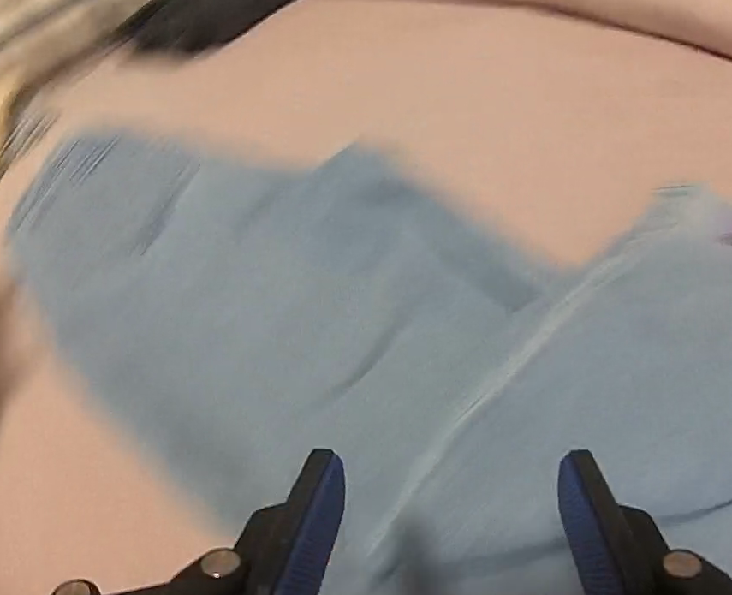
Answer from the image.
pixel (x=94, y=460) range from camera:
22.9 cm
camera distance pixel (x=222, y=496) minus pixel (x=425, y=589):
4.1 cm
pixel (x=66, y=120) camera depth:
55.5 cm
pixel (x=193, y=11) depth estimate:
53.1 cm
